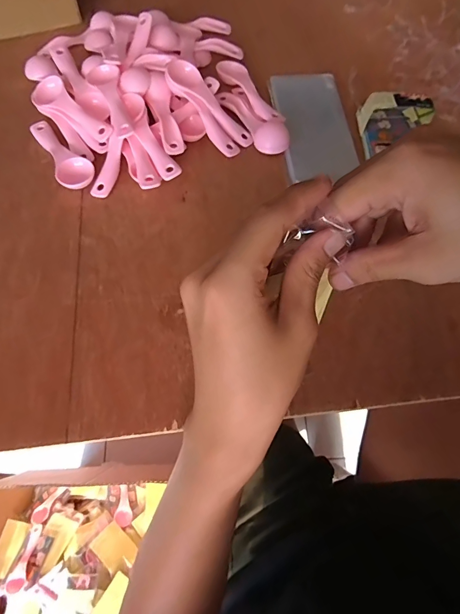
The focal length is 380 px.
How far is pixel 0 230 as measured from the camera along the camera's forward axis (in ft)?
1.172

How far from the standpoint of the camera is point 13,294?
0.325 m

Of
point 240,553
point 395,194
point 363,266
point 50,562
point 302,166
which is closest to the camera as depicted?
point 395,194

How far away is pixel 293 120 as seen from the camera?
1.344ft

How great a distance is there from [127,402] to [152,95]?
0.310 metres

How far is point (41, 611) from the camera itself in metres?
0.701

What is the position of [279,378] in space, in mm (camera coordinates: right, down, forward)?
(24, 34, 180)

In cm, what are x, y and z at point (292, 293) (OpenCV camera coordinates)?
(3.2, -0.7, 19.2)

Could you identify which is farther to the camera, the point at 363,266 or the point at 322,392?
the point at 322,392

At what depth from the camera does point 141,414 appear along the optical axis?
0.912 ft

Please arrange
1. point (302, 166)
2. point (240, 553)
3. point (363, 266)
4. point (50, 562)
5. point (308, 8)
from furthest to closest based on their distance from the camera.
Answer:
point (50, 562) → point (308, 8) → point (240, 553) → point (302, 166) → point (363, 266)

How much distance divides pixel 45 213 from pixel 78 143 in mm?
88

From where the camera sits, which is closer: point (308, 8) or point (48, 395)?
point (48, 395)

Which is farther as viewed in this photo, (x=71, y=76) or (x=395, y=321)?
(x=71, y=76)

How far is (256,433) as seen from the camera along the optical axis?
7.35 inches

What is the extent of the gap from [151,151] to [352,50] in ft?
1.026

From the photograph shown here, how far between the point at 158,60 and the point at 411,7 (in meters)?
0.375

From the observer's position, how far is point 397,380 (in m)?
0.293

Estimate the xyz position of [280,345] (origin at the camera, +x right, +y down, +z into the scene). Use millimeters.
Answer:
(25, 19, 181)

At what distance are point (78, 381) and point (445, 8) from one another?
0.657 metres

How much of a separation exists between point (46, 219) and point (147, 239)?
0.102m

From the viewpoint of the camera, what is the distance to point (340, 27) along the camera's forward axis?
489 millimetres

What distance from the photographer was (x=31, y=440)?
10.64 inches
